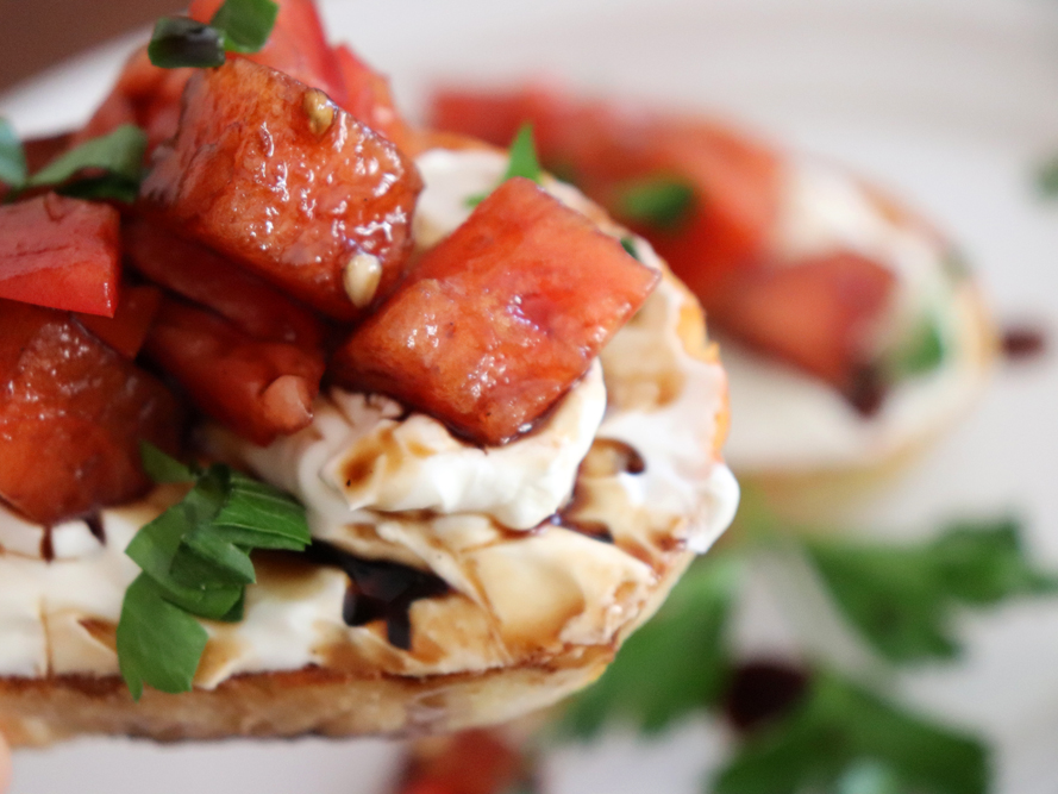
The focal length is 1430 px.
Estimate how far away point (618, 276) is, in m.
0.088
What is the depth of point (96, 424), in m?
0.089
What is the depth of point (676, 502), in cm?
9.1
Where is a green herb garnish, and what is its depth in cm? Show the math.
Location: (196, 566)
Edge pixels: (132, 694), (244, 477)
Apparent size = sqrt((244 - 132)^2 + (694 - 477)^2) = 244 px
Physical size ≈ 1.5 cm
Depth = focal length * physical size / apparent size = 1430 * 1.5 / 244 = 8.8 cm
